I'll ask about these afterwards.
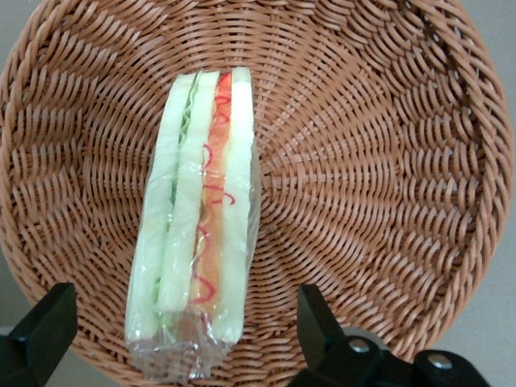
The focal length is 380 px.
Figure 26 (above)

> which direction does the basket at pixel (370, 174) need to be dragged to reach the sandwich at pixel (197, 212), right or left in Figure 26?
Left.
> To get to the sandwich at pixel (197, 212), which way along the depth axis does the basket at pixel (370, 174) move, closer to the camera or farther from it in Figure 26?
Closer.
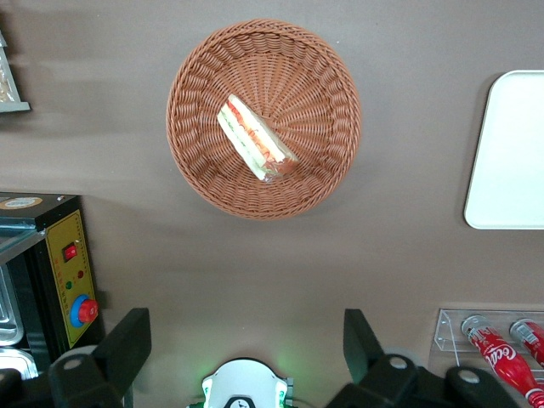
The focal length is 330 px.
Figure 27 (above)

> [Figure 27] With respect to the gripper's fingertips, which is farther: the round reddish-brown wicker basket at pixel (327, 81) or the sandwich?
The round reddish-brown wicker basket.
